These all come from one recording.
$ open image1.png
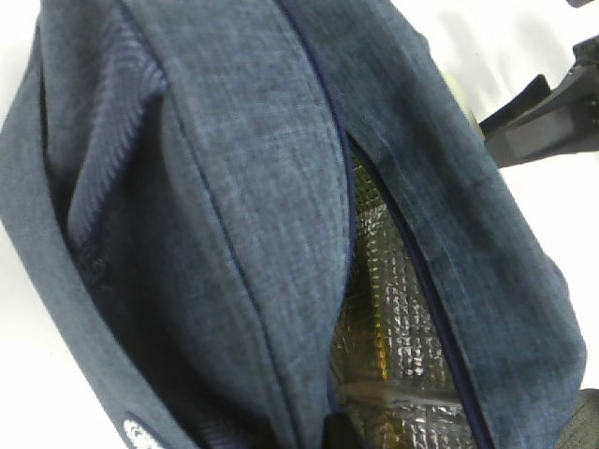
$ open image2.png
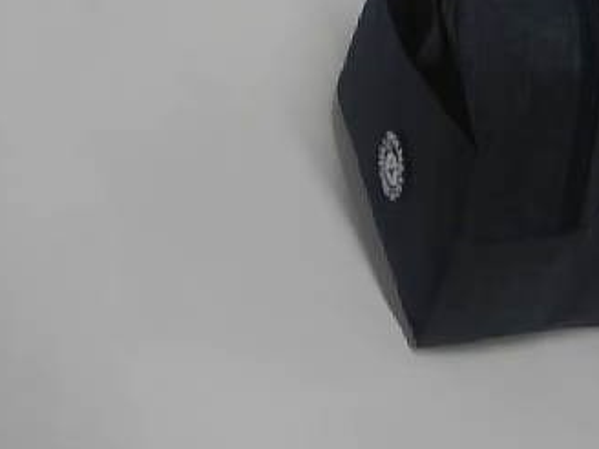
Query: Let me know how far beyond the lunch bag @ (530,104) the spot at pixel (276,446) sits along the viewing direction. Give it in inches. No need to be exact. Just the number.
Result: 2
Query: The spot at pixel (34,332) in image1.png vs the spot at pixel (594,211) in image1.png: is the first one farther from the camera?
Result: no
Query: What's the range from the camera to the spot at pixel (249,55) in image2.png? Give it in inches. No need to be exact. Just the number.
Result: 22
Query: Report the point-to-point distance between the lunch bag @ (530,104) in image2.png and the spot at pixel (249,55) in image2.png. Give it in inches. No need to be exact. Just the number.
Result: 10
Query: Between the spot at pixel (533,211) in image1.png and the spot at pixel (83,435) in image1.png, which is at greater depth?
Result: spot at pixel (533,211) in image1.png
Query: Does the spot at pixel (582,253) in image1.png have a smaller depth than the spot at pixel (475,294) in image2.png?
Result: no
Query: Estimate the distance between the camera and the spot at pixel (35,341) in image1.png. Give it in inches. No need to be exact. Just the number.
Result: 10
